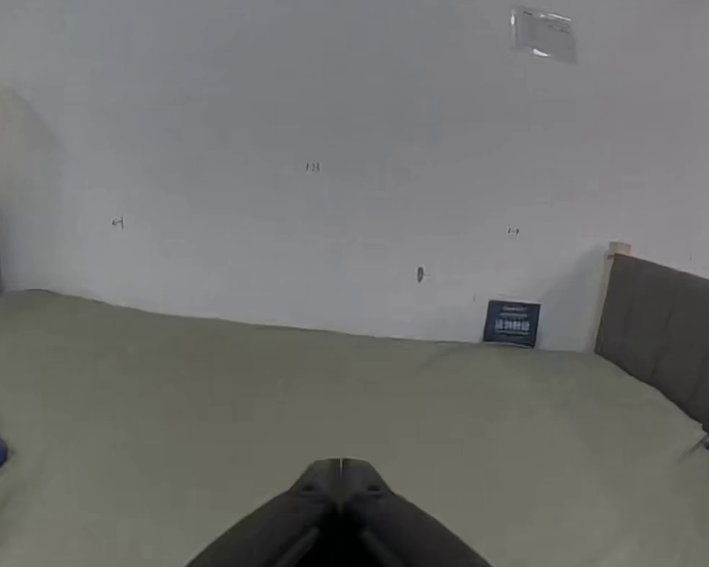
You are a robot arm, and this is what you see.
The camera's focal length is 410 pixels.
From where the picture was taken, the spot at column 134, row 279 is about 1206 mm away.
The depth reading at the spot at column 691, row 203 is 1109 mm.
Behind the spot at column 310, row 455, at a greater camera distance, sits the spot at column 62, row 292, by 646 mm.
